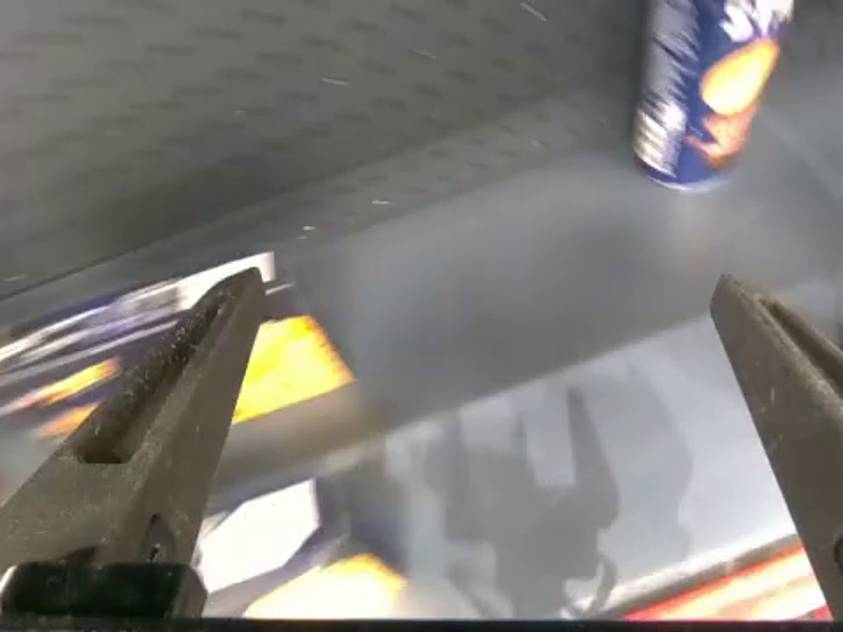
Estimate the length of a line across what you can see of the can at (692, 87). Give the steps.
Physical size ≈ 6.7 cm
Endpoints: (645, 81), (759, 97)
Apparent size = √((759 − 645)² + (97 − 81)²) = 115 px
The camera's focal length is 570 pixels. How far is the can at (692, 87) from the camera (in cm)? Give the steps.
Depth = focal length × physical size ÷ apparent size = 570 × 6.7 ÷ 115 = 33.2 cm
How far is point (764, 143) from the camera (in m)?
0.404
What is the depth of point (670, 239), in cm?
37.0
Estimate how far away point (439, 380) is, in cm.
34.9
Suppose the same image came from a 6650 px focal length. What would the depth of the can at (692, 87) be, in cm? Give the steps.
Depth = focal length × physical size ÷ apparent size = 6650 × 6.7 ÷ 115 = 387.4 cm
